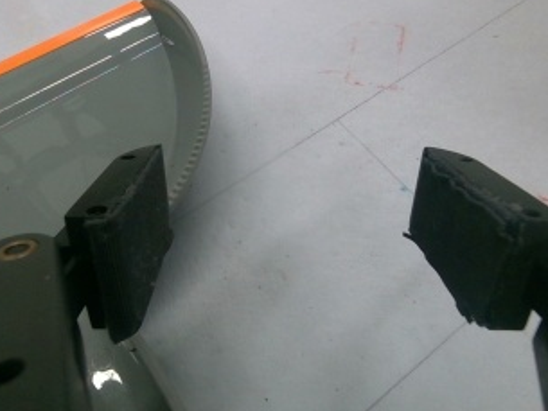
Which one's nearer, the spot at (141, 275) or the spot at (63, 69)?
spot at (141, 275)

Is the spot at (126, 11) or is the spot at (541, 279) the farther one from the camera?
spot at (126, 11)

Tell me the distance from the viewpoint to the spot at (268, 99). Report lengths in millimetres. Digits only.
180

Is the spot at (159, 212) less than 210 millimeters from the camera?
yes

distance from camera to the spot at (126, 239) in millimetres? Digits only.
79

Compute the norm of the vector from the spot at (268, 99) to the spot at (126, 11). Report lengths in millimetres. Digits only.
94

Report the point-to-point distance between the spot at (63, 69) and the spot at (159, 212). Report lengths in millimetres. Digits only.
134

